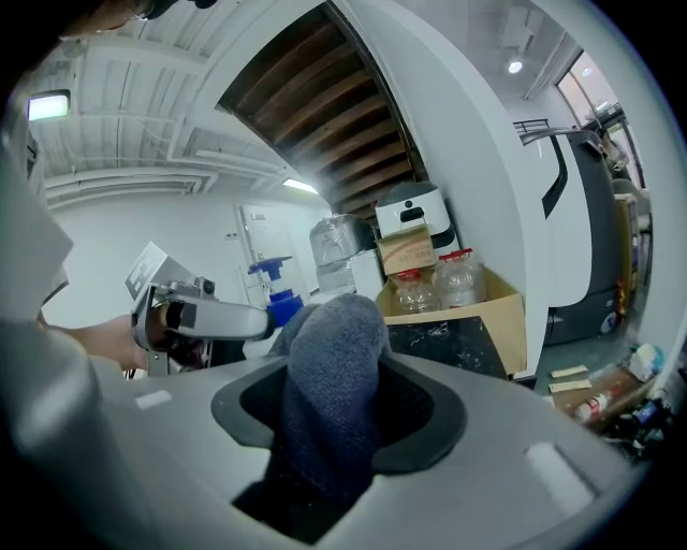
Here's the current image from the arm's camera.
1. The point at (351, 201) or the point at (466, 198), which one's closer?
the point at (466, 198)
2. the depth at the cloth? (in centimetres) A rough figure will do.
around 7 cm
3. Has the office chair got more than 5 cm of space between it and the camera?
not found
